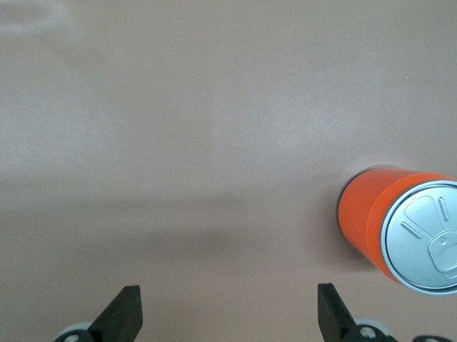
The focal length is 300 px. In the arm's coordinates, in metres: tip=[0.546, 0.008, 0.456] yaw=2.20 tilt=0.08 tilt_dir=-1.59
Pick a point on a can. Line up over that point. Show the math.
Can: pixel (414, 229)
Going straight down, the gripper lands at: (256, 193)
Error right in the picture ≈ 0.228 m
Error up in the picture ≈ -0.031 m
Picture right, in the arm's axes = (cos(yaw), sin(yaw)) = (cos(2.20), sin(2.20)) = (-0.589, 0.808)
Picture up, in the arm's axes = (-sin(yaw), cos(yaw)) = (-0.808, -0.589)
Move = error right × picture right + error up × picture up = 0.228 × (-0.589, 0.808) + (-0.031) × (-0.808, -0.589) = (-0.109, 0.202) m
New position = tip + move = (0.546, 0.008) + (-0.109, 0.202) = (0.437, 0.210) m
Length of the move = √((-0.109)² + 0.202²) = 0.230 m
Lined up to begin with (within 0.02 m)? 0.230 ≥ 0.02, so no
